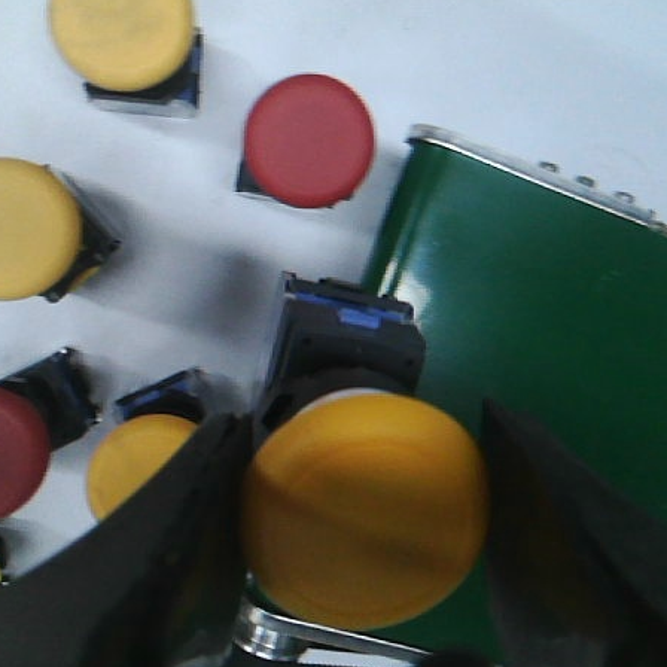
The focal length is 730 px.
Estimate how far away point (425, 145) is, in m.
0.222
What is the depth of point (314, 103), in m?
0.206
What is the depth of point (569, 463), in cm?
10.1
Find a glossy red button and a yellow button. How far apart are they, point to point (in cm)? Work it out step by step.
Glossy red button: pixel (310, 134), depth ≈ 20.6 cm
Yellow button: pixel (6, 230), depth ≈ 19.5 cm
Difference in the image plane ≈ 8.4 cm
Depth difference = 20.6 - 19.5 = 1.1 cm
Total distance = √(difference in the image plane² + depth difference²) = √(8.4² + 1.1²) = 8.5 cm
